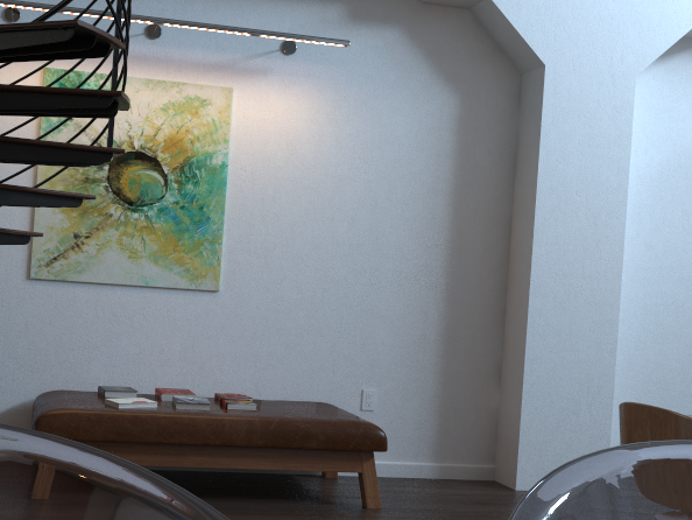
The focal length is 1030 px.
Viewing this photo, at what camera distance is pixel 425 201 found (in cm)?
642

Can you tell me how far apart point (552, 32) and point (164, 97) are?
235 cm

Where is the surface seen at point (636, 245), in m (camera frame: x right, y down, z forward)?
(1.85, -0.09, 6.83)

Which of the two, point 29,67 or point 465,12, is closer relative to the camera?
point 29,67

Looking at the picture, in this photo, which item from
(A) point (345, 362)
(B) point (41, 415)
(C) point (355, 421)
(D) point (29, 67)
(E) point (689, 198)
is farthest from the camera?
(E) point (689, 198)

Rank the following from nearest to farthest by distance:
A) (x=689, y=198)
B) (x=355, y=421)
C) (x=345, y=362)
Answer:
(x=355, y=421)
(x=345, y=362)
(x=689, y=198)

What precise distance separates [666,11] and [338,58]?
204cm

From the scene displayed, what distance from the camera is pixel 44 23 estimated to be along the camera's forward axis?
3.80 meters

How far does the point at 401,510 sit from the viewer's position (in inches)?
212

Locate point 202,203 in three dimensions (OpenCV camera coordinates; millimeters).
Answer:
(-843, -331, 6010)

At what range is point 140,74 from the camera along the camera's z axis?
5920 mm

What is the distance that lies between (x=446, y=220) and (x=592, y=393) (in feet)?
4.47

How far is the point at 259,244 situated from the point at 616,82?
2.38 m

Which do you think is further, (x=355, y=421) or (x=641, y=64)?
(x=641, y=64)

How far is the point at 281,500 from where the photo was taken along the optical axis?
5360 mm

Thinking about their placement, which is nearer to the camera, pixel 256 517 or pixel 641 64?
pixel 256 517

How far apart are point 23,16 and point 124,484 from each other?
5.55 meters

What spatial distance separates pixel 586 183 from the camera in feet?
21.0

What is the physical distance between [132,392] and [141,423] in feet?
1.78

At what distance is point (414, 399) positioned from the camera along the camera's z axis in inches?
252

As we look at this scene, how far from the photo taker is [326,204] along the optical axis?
6.24m

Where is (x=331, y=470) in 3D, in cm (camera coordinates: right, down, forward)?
(-8, 109, 533)

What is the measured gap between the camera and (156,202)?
5.93m
